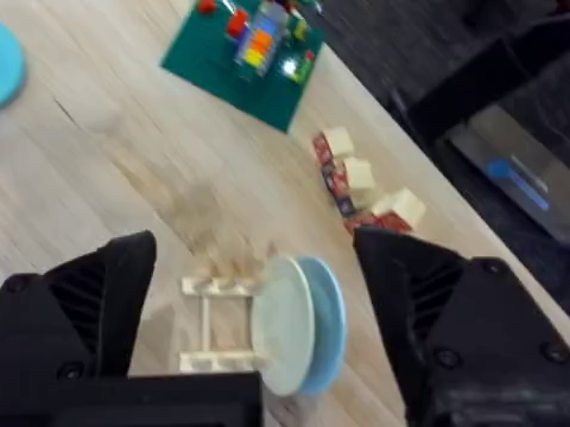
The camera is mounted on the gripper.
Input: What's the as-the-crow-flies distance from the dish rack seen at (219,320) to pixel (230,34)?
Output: Approx. 12.6 inches.
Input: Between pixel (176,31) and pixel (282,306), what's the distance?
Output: Approx. 13.1 inches.
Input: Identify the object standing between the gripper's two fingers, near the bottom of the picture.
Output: It is a small wooden rack holding plates.
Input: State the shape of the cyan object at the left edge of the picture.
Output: Round, partly cut off
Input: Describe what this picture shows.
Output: A black gripper hovers over a light wooden table with plates in a small wooden rack, a few red and cream blocks, and a green base with colorful pieces on it.
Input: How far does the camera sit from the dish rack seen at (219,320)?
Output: Approx. 16.5 inches.
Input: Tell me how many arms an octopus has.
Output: Eight arms
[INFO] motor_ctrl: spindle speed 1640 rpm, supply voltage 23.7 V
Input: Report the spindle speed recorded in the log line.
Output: The spindle speed was 1640 rpm.
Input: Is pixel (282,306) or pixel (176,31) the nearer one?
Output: Pixel (282,306).
